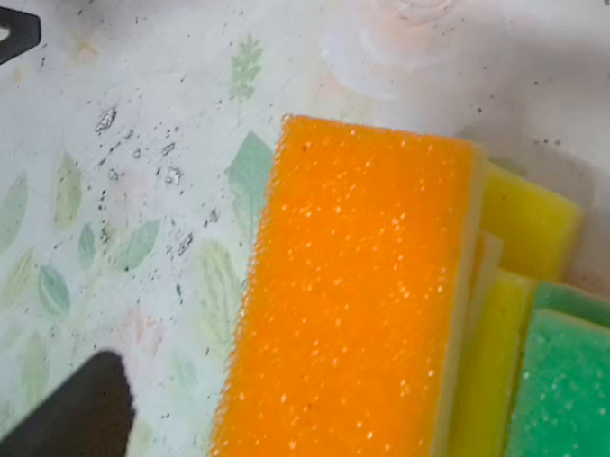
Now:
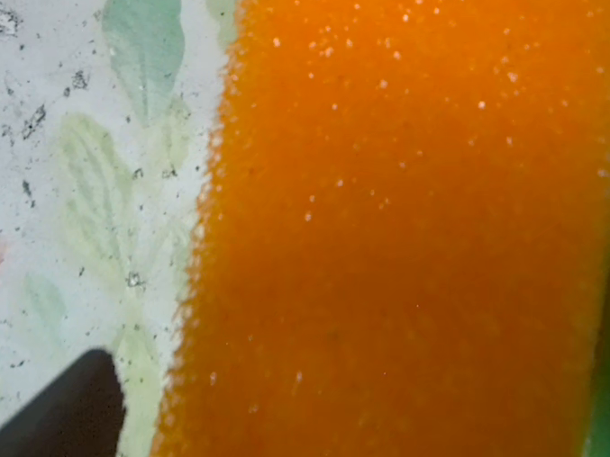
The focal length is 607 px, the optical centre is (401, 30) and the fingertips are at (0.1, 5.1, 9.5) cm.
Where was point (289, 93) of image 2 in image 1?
[288, 235]
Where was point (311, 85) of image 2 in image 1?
[299, 231]
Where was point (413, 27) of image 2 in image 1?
[351, 200]
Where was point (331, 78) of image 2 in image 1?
[309, 228]
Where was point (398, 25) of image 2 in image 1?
[344, 199]
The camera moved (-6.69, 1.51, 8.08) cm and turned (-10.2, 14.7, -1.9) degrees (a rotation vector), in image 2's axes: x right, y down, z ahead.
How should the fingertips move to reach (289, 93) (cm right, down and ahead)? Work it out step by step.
In image 1: (288, 235)
Lens distortion: small
Without the rotation = (288, 235) rotated by (10.2, -14.7, 1.9) degrees = (118, 125)
Shift in x = 118 - 289 = -171 px
Pixels from centre = 118 - 401 = -283 px
Depth = (focal length × move right - pixels from centre × move ahead) / shift = (607 × (-6.69) - (-283) × 8.08) / (-171) = (-4060.83 - (-2286.64)) / (-171) = -1774.19 / (-171) = 10.4 cm
Right of the camera = (x - centre x) × depth / focal length = (289 - 401) × 10.4 / 607 = -1.9 cm
Down from the camera = (y - centre y) × depth / focal length = (93 - 30) × 10.4 / 607 = 1.1 cm
Offset = (right, down, depth) - fingertips = (-1.9, 1.1, 10.4) - (0.1, 5.1, 9.5) = (-2.0, -4.0, 0.9) cm
Would the fingertips close on that exact spot? no
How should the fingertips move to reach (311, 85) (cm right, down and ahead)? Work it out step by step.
In image 1: (299, 231)
Lens distortion: small
Without the rotation = (299, 231) rotated by (10.2, -14.7, 1.9) degrees = (130, 121)
Shift in x = 130 - 311 = -181 px
Pixels from centre = 130 - 401 = -271 px
Depth = (focal length × move right - pixels from centre × move ahead) / shift = (607 × (-6.69) - (-271) × 8.08) / (-181) = (-4060.83 - (-2189.68)) / (-181) = -1871.15 / (-181) = 10.3 cm
Right of the camera = (x - centre x) × depth / focal length = (311 - 401) × 10.3 / 607 = -1.5 cm
Down from the camera = (y - centre y) × depth / focal length = (85 - 30) × 10.3 / 607 = 0.9 cm
Offset = (right, down, depth) - fingertips = (-1.5, 0.9, 10.3) - (0.1, 5.1, 9.5) = (-1.6, -4.2, 0.8) cm
Would the fingertips close on that exact spot? no
